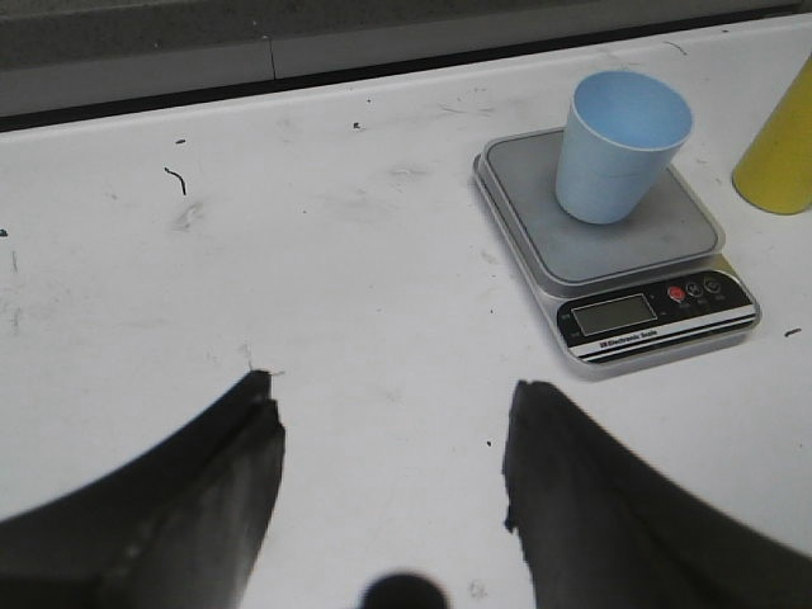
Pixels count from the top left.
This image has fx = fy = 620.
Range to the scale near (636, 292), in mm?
about 427mm
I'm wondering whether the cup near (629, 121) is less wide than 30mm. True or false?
false
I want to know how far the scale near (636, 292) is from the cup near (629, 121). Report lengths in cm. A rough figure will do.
about 12cm
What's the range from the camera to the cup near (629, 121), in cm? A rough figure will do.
about 43cm
